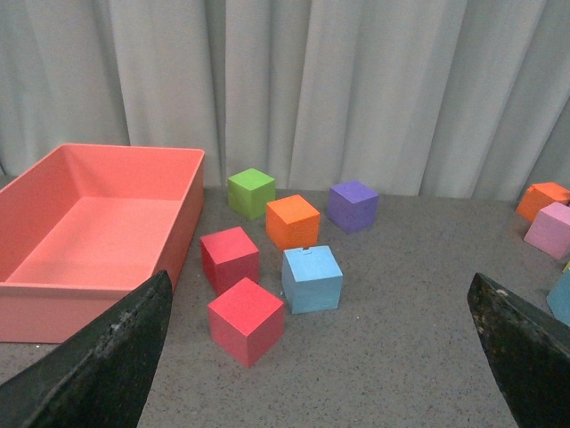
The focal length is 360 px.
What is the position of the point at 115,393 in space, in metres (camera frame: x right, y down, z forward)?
(-0.035, 0.036, 0.073)

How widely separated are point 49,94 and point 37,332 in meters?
0.455

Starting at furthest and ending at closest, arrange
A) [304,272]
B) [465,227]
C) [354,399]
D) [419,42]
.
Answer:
[465,227] → [419,42] → [304,272] → [354,399]

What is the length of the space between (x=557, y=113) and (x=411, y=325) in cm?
50.8

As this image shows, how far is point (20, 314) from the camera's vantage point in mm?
361

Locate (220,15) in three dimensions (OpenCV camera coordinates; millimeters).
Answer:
(-102, -324, 563)

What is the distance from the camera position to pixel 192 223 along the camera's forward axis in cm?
56.0

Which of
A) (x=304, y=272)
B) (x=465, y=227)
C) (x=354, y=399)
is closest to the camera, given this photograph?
(x=354, y=399)

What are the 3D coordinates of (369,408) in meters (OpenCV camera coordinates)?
(0.085, 0.190, 0.354)

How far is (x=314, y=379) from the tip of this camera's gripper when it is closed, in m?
0.316

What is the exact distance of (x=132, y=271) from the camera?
503 millimetres

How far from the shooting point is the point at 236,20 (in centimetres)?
53.1

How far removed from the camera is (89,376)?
0.064 meters

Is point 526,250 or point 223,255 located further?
point 526,250

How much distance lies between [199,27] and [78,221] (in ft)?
1.230

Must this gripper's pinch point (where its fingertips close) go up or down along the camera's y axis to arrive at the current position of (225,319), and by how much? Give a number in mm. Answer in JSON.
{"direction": "down", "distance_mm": 85}

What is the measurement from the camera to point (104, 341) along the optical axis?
7.0 cm

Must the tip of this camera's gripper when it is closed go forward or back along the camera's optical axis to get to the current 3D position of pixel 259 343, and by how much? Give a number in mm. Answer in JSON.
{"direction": "forward", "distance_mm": 280}

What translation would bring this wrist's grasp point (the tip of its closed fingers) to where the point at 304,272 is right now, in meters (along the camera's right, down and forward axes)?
(0.014, 0.046, 0.332)

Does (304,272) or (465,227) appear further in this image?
(465,227)

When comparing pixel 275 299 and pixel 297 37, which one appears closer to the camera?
pixel 275 299

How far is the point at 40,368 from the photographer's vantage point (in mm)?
64

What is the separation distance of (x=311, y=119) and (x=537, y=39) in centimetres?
39.9

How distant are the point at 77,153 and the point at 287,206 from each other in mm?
379

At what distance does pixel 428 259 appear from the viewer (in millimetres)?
566

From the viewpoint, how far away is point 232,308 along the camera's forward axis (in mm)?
380

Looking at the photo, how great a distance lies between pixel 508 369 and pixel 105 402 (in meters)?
0.090
